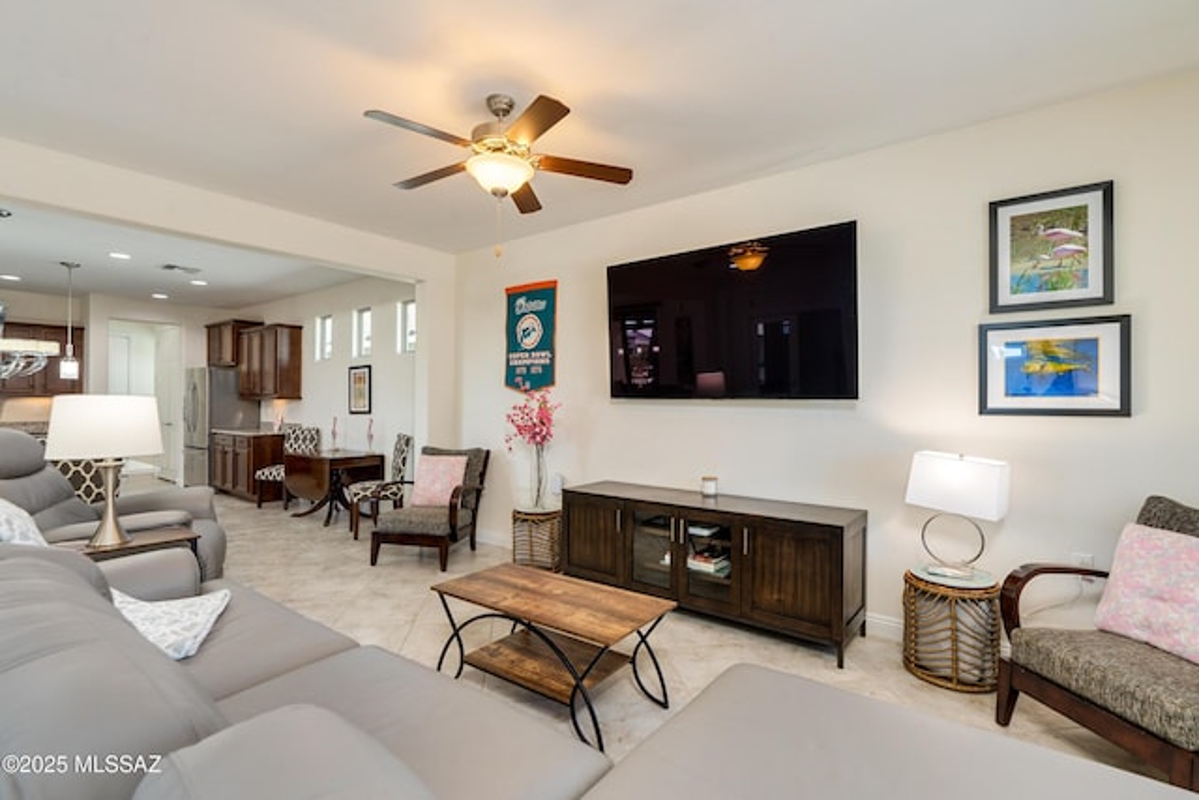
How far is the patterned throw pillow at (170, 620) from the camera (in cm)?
174.0
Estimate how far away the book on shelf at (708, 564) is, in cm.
316.8
